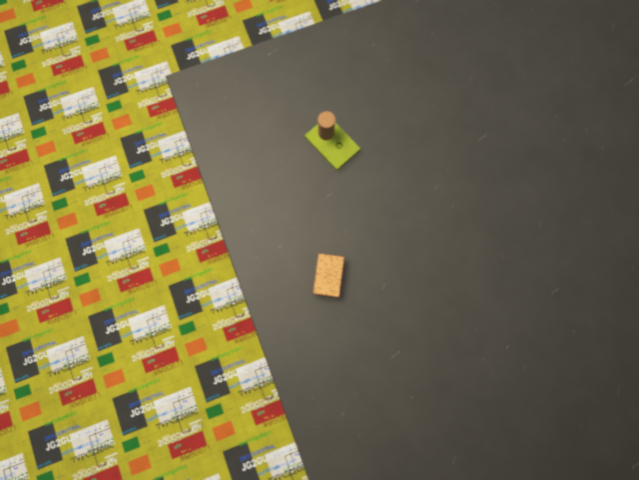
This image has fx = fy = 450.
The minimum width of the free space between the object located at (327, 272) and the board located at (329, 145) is 13.1 centimetres.
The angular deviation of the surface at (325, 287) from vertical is 90°.
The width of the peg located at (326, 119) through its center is 2.4 centimetres.
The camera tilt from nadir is 10°.
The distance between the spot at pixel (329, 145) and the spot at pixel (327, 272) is 19.3 centimetres.
